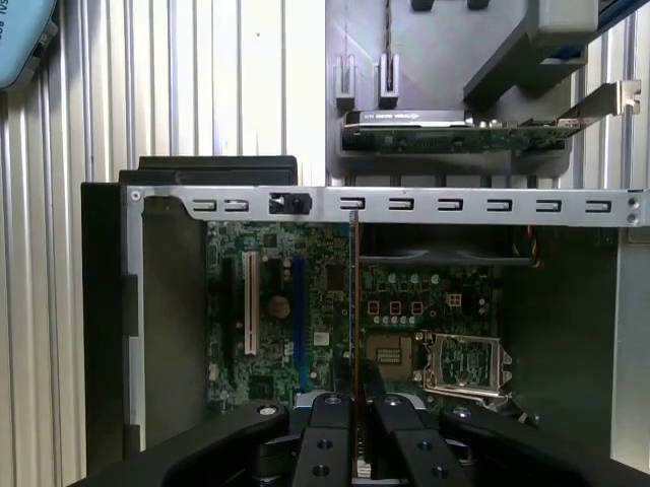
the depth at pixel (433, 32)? 33.6 centimeters.
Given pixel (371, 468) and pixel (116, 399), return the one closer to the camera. Pixel (371, 468).
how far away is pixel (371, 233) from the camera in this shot 20.6 centimeters.
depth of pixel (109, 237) 19.1 centimeters.
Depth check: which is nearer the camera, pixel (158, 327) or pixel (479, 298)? Pixel (158, 327).
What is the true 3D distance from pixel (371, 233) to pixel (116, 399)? 15.1 centimeters.
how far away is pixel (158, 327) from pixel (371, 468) 20.0 centimeters.
